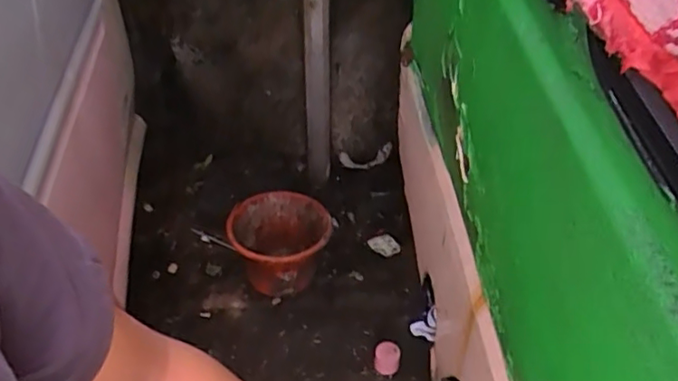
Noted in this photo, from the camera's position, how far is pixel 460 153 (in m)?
0.756

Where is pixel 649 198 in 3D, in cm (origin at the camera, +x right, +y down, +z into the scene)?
(20.1, 0.5, 38.4)

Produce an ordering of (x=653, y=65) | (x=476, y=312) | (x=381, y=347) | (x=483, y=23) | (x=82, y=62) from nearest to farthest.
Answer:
1. (x=653, y=65)
2. (x=483, y=23)
3. (x=476, y=312)
4. (x=82, y=62)
5. (x=381, y=347)

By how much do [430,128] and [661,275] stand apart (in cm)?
55.3

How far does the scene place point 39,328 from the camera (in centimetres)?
29.9

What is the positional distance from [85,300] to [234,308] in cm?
130.7

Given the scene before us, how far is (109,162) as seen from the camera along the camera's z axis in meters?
1.255

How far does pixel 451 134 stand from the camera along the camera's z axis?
2.639 feet

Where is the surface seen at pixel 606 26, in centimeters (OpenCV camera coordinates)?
(18.1, -11.1, 40.3)

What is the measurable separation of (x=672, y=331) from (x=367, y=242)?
4.597 ft

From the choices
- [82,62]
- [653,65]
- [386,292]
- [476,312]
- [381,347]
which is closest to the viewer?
[653,65]

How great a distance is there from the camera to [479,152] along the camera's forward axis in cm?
71.1

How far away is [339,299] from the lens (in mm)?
1636

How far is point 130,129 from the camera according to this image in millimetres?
1402

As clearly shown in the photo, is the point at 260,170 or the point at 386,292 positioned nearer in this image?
the point at 386,292

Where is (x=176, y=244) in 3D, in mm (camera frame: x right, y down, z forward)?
(-463, 156, 1750)

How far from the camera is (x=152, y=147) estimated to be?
1761mm

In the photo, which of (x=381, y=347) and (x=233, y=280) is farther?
(x=233, y=280)

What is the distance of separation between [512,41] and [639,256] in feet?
0.928

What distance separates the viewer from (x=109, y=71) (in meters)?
1.266

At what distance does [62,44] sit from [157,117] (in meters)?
0.749

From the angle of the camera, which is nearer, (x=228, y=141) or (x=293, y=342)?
(x=293, y=342)

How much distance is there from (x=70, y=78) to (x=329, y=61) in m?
0.890
